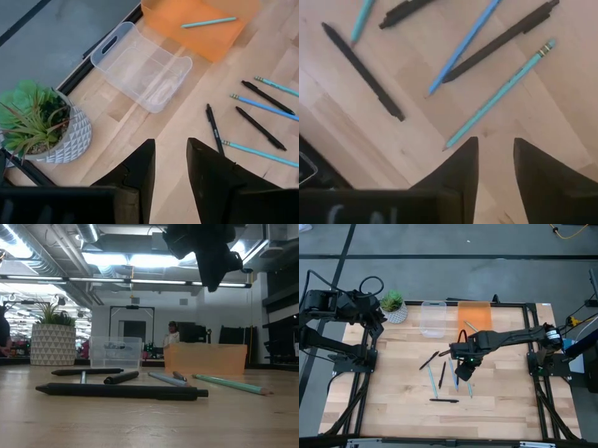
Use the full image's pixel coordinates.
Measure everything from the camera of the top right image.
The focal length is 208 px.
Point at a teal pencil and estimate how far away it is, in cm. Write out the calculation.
Position in the image: (498, 93)
Endpoints: (443, 151), (554, 40)
Size in pixels = √((554 - 443)² + (151 - 40)²) = 157 px
True size ≈ 19.1 cm
Distance = focal length · true size / size in pixels = 208 · 19.1 / 157 = 25.3 cm
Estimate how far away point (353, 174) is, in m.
0.326
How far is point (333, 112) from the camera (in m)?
0.290
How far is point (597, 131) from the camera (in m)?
0.239
